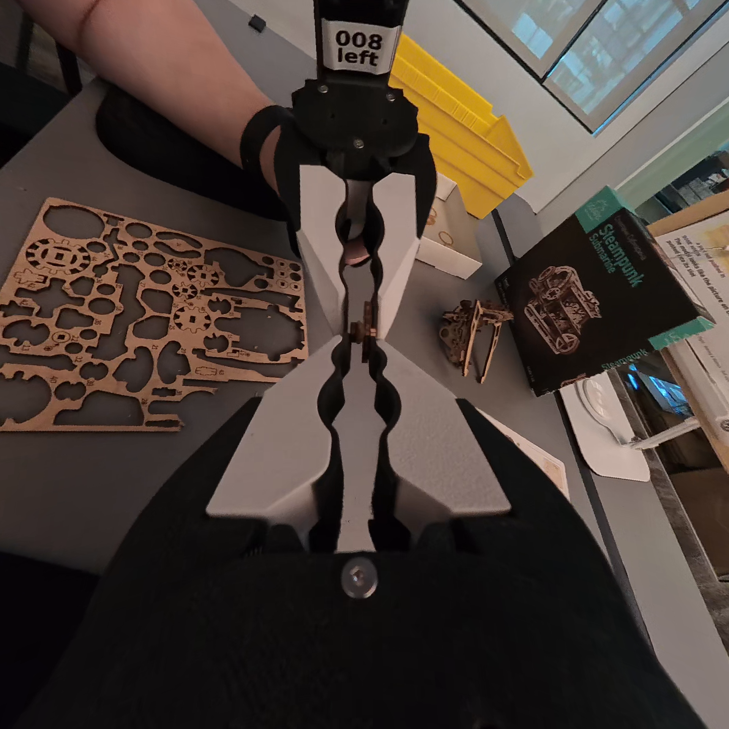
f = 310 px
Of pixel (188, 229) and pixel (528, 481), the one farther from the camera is pixel (188, 229).
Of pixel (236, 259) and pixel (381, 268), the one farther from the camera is pixel (236, 259).
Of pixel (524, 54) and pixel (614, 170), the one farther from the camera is pixel (614, 170).
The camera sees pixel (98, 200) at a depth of 23.0 cm.
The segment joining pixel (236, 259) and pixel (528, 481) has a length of 27.4 cm.
